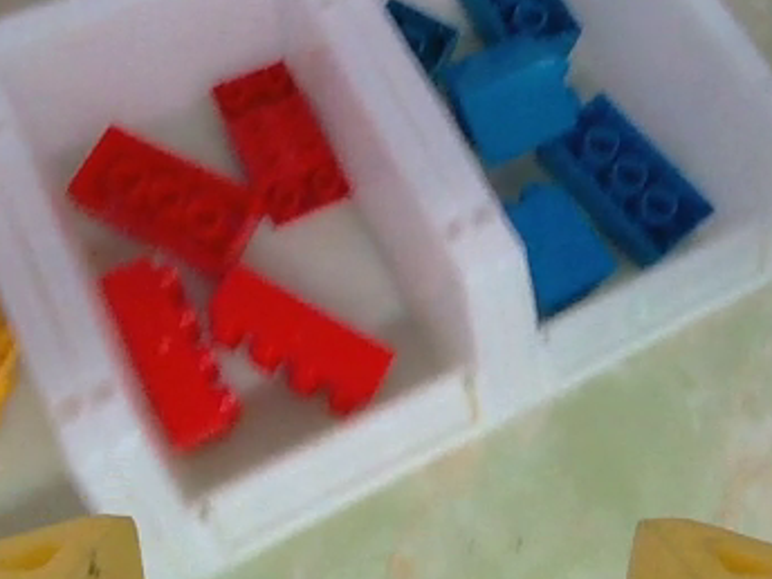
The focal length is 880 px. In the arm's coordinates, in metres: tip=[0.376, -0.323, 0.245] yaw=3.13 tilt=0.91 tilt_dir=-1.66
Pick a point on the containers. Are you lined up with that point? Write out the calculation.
Containers: at (308, 479)
Going straight down, the gripper lands at: (325, 567)
Gap right in the picture ~ -0.007 m
Gap up in the picture ~ 0.025 m
Picture right, in the arm's axes = (cos(yaw), sin(yaw)) = (cos(3.13), sin(3.13)) = (-1.000, 0.012)
Picture up, in the arm's axes = (-sin(yaw), cos(yaw)) = (-0.012, -1.000)
Move = gap right * picture right + gap up * picture up = -0.007 * (-1.000, 0.012) + 0.025 * (-0.012, -1.000) = (0.007, -0.025) m
Goal = tip + move = (0.376, -0.323) + (0.007, -0.025) = (0.383, -0.348) m
Distance to move = sqrt(0.007**2 + (-0.025)**2) = 0.026 m
Lined up (within 0.02 m)? 0.026 >= 0.02, so no
